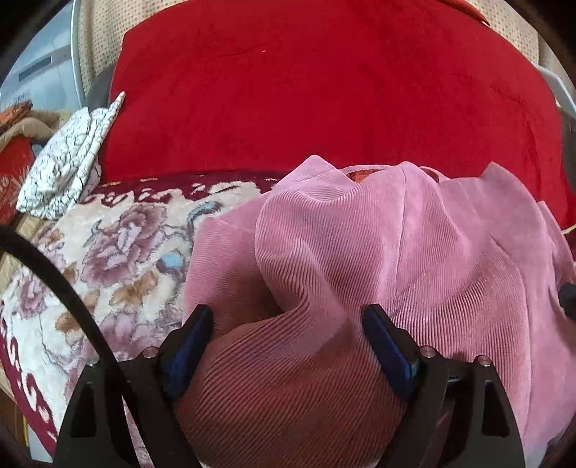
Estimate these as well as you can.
### What's the distance between the spot at [355, 372] and the spot at [120, 115]? [centimetres] No need to be exact. Write numbers in words.
sixty-two centimetres

### What is the depth value of the spot at [419, 142]? [centimetres] No need to be exact. Write numbers in words.
twenty-eight centimetres

### From the camera, how far is the spot at [120, 115]? [centimetres] No need to be exact. Write numbers in words.
thirty-four centimetres

### Report the depth value at the pink ribbed corduroy garment at [378, 252]. [centimetres] No need to be exact. Write numbers in words.
eleven centimetres

### For this image, determine the depth of the floral cream-and-maroon blanket at [119, 252]. [centimetres] No need to be exact. Write numbers in words.
nineteen centimetres

### Of the two, the spot at [286, 305] and the spot at [143, 148], which is closest to the camera?
the spot at [286, 305]

### I'm trying to tell which is farther from the camera, the spot at [256, 129] or the spot at [355, 372].
the spot at [256, 129]

### Distance of the spot at [439, 169] from the lens? [centimetres] No need to be exact. Write numbers in words.
twenty-eight centimetres

